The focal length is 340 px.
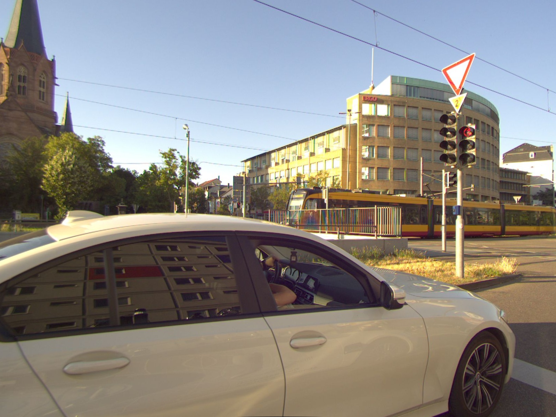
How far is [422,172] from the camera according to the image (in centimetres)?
6012

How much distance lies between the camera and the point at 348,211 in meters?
15.2

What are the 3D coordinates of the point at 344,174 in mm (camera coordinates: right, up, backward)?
(13452, 6533, -68420)

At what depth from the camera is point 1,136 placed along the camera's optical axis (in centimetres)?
7220

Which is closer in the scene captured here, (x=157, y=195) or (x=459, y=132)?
(x=459, y=132)

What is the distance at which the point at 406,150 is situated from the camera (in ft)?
194

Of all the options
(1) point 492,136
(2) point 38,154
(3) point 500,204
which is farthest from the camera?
(1) point 492,136

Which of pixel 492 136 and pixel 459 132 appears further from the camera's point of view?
pixel 492 136

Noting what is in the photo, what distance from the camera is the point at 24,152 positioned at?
55.9 meters

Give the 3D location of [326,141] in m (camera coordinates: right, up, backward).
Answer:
(10.43, 13.85, -73.72)

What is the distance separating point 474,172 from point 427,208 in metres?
46.9

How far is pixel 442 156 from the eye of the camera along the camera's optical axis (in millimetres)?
7327

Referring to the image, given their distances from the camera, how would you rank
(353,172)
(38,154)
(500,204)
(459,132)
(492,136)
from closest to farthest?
(459,132)
(500,204)
(38,154)
(353,172)
(492,136)

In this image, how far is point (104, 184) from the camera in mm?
58202

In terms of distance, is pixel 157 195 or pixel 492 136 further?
pixel 492 136

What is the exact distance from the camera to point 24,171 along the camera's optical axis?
2243 inches

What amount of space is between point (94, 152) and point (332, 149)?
44.6 m

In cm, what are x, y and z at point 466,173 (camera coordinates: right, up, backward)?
(3606, 647, -6496)

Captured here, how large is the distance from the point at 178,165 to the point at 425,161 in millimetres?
42456

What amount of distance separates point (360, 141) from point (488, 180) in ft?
110

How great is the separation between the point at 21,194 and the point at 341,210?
59.7 m

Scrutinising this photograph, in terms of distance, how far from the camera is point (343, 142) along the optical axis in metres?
68.5

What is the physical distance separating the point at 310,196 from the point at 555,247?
1301 centimetres
